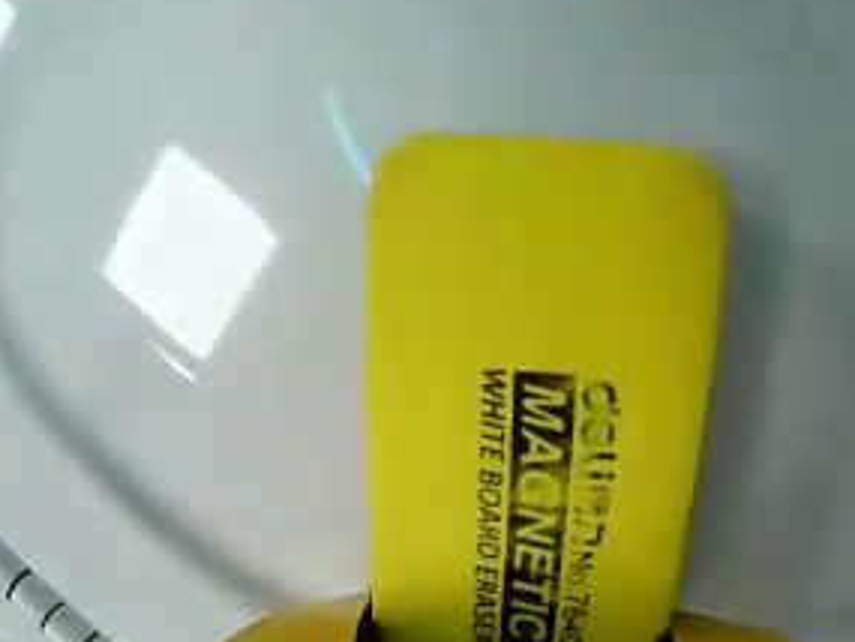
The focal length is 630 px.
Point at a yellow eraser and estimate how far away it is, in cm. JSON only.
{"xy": [544, 271], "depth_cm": 7.9}
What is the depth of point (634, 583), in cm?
8.5
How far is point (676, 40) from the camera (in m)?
0.106
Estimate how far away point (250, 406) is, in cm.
11.8
